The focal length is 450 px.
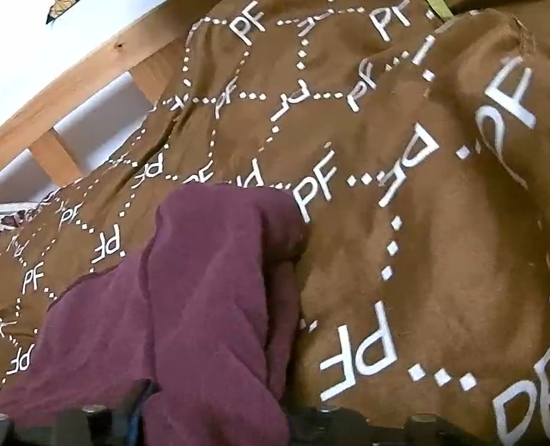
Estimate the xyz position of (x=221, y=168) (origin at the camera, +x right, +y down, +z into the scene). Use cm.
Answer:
(-3.8, -4.0, 32.4)

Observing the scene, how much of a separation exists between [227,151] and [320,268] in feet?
0.566

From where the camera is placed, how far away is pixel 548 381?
83 millimetres

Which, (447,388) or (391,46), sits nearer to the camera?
(447,388)

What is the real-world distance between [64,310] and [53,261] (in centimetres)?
12.5

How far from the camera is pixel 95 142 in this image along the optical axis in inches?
24.12

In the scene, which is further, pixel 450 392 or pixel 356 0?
pixel 356 0

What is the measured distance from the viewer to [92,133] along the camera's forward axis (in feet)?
1.988

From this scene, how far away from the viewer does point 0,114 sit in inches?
23.61

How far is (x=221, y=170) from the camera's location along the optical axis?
0.326 m

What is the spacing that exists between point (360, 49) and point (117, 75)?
39.7 centimetres

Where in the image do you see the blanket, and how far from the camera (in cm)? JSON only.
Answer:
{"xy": [475, 259], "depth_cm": 11.7}

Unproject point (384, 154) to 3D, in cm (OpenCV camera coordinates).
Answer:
(4.7, -2.9, 18.6)

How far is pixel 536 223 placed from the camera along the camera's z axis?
0.319 feet

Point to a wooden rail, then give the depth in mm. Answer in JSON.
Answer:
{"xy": [13, 133], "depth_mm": 558}

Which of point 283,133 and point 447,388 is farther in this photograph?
point 283,133

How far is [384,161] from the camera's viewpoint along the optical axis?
184mm

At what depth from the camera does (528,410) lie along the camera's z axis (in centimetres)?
8.5
